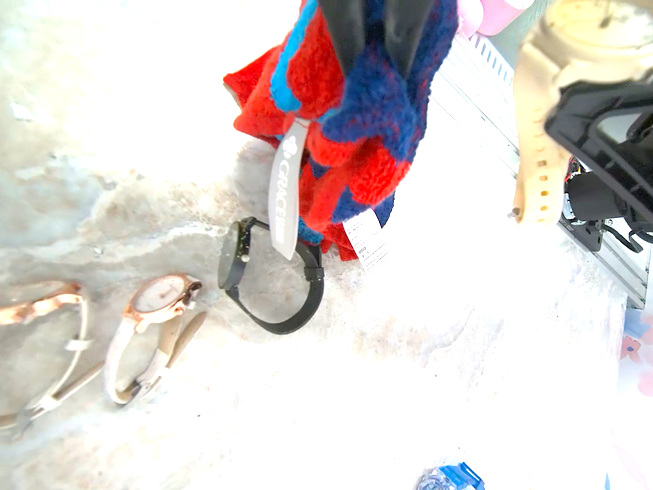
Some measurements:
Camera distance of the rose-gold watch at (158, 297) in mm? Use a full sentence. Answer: In this image, the depth of the rose-gold watch at (158, 297) is roughly 173 mm.
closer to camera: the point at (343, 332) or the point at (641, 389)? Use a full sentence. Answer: Depth-wise, of the point at (343, 332) and the point at (641, 389), the nearer is the point at (343, 332).
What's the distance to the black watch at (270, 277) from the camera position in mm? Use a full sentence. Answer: The distance between the lens and the black watch at (270, 277) is 210 mm.
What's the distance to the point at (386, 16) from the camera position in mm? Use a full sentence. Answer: The point at (386, 16) sits 61 mm from the camera.
